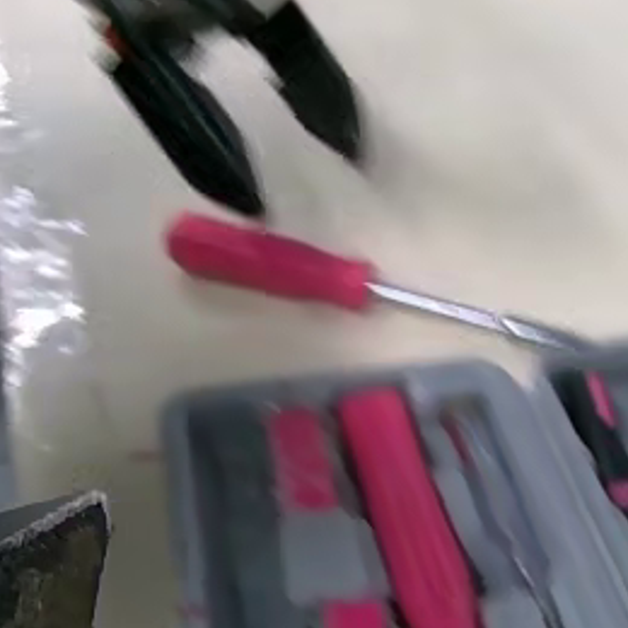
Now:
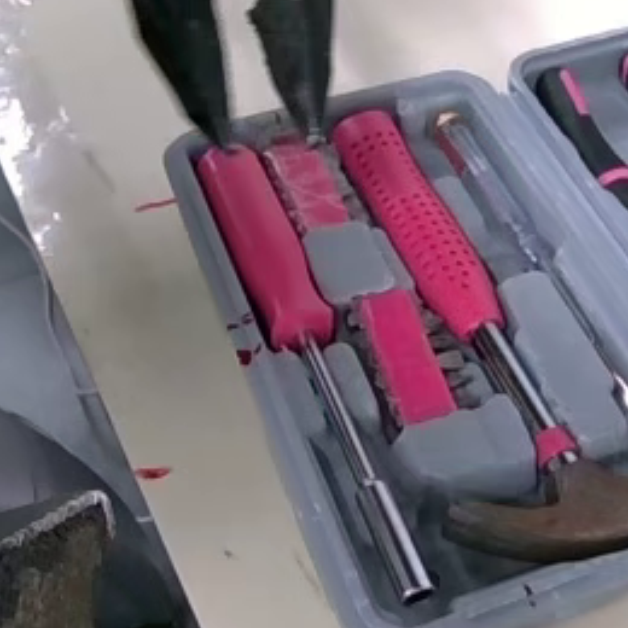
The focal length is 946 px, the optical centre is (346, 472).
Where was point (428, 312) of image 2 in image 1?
[398, 627]
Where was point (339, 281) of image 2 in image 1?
[308, 577]
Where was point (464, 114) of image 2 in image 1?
[480, 406]
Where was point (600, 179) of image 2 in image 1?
[613, 498]
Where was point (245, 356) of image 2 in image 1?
out of view
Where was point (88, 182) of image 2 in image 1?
[85, 421]
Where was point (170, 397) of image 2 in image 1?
out of view
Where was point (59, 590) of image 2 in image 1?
on the gripper
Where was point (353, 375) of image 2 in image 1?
out of view
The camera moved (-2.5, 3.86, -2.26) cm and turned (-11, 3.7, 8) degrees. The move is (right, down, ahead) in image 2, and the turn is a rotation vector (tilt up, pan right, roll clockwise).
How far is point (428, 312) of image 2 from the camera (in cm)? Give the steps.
Match in image 1: (398, 627)
Lens distortion: small
With the camera's turn undone = (398, 627) rotated by (11, -3.7, -8) degrees = (345, 440)
Disparity in y = 440 - 312 = 128 px
Pixels from centre = 440 - 472 = -32 px
Depth = (focal length * move down - pixels from centre * move ahead) / disparity = (946 * 3.86 - (-32) * (-2.26)) / 128 = (3651.56 - 72.32) / 128 = 3579.24 / 128 = 28.0 cm
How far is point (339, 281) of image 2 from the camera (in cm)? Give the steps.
Match in image 1: (308, 577)
Lens distortion: small
With the camera's turn undone = (308, 577) rotated by (11, -3.7, -8) degrees = (249, 404)
Disparity in y = 404 - 281 = 123 px
Pixels from centre = 404 - 472 = -68 px
Depth = (focal length * move down - pixels from centre * move ahead) / disparity = (946 * 3.86 - (-68) * (-2.26)) / 123 = (3651.56 - 153.68) / 123 = 3497.88 / 123 = 28.4 cm
